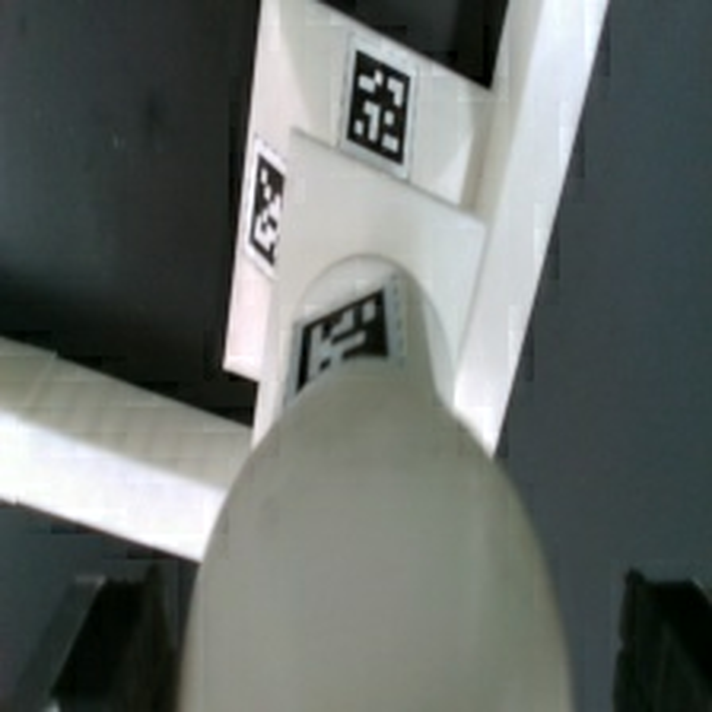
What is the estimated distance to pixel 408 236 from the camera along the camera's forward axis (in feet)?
0.442

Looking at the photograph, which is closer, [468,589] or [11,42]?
[468,589]

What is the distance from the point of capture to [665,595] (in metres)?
0.076

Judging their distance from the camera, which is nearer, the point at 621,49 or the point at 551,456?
the point at 621,49

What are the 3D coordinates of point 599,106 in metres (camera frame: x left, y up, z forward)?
(-0.092, 0.053, 0.195)

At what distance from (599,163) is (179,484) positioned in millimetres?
176

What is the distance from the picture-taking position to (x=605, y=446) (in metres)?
0.233

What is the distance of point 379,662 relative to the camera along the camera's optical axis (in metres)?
0.063

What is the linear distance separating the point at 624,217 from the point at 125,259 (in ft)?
0.656

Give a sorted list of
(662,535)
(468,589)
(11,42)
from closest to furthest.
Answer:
1. (468,589)
2. (11,42)
3. (662,535)

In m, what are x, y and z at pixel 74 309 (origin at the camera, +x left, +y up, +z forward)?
(0.112, 0.009, 0.197)

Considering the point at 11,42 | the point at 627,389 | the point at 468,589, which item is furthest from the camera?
the point at 627,389

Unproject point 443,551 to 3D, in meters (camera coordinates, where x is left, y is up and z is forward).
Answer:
(-0.011, -0.015, 0.067)

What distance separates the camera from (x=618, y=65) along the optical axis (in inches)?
7.57

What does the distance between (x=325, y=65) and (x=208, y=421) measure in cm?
9.3

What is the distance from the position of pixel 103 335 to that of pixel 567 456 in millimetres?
203

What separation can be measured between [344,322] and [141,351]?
0.416 feet

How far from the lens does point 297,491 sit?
0.232 feet

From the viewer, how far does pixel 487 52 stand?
0.613 ft

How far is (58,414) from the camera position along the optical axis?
0.181 m

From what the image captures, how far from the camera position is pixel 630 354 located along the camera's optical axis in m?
0.223

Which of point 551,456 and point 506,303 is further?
point 551,456

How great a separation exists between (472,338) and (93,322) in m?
0.146
